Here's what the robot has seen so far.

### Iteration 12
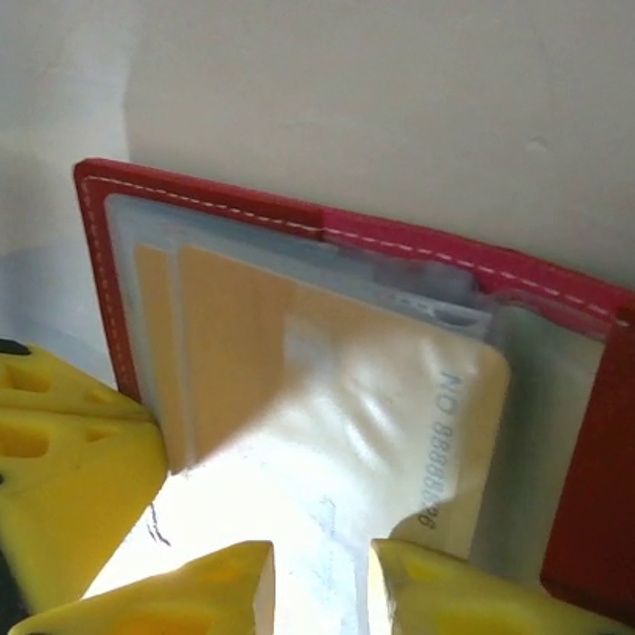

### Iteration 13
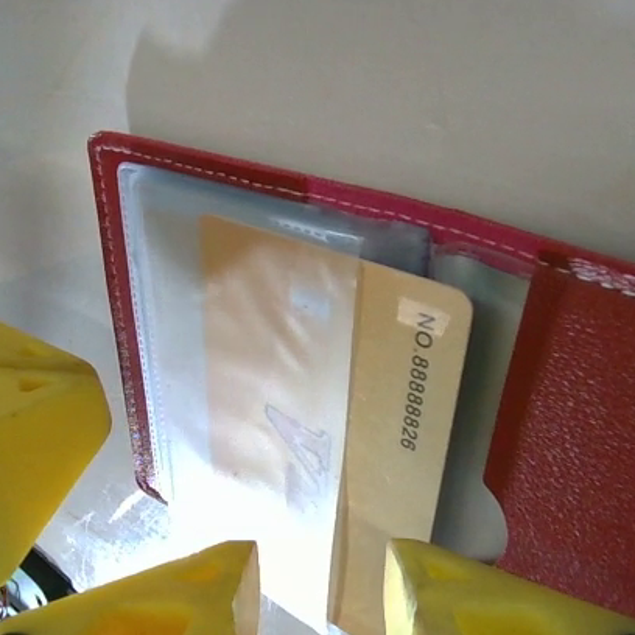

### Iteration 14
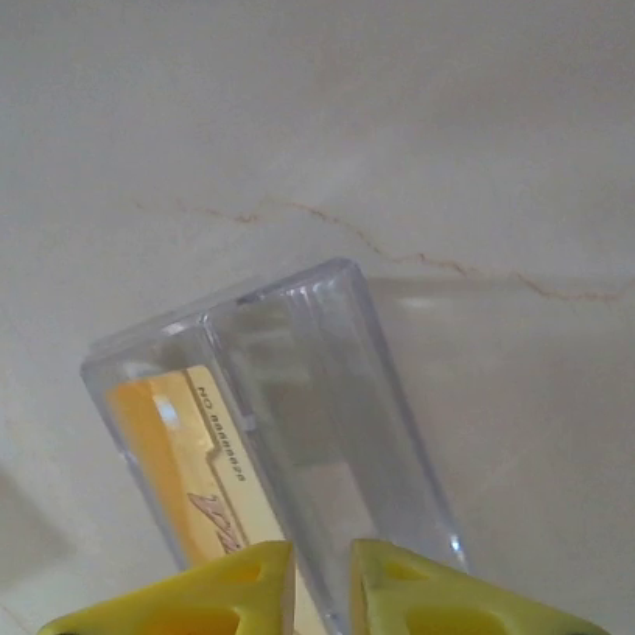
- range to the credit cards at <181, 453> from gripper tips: 7.7 cm
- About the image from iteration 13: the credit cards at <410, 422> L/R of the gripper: right
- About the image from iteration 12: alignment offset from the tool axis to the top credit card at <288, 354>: 0.5 cm to the left, then 3.1 cm up
